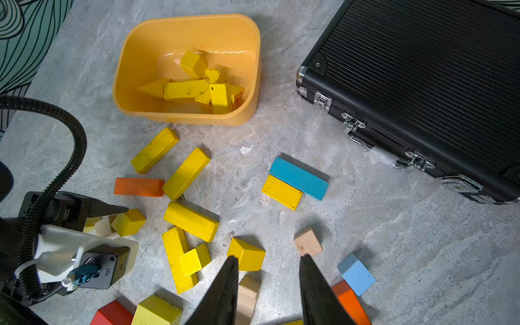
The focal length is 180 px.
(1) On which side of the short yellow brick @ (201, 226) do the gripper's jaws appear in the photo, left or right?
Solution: right
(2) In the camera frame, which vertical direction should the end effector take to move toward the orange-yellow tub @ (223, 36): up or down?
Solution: up
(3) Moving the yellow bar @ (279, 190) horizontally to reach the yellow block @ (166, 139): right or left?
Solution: left
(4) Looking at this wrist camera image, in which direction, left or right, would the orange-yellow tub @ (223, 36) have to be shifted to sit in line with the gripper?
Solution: right
